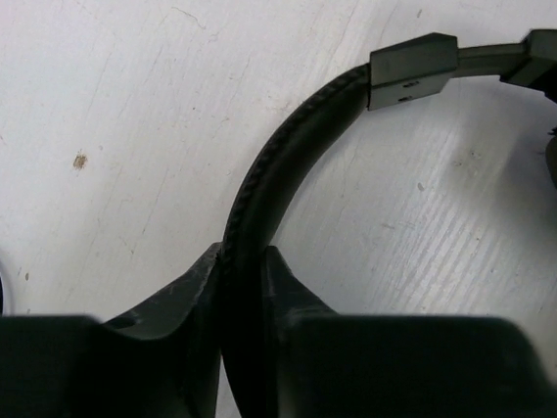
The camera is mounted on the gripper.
1. How far from the camera would you say the surface at (x=362, y=72) is (m)? Number only.
0.117
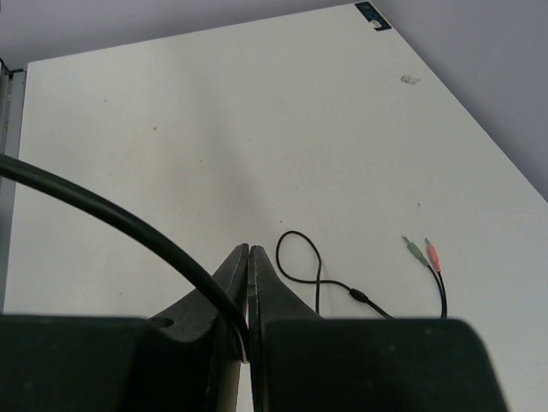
2. How far from the camera would you say the surface at (x=175, y=144) is (m)? Number only.
0.571
